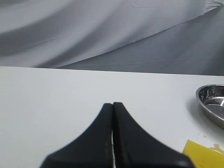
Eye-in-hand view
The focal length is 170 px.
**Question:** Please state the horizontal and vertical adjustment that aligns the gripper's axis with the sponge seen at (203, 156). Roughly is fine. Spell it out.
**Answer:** Six inches right, then five inches down.

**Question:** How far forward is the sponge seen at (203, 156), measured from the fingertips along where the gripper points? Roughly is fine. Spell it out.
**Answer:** Four inches.

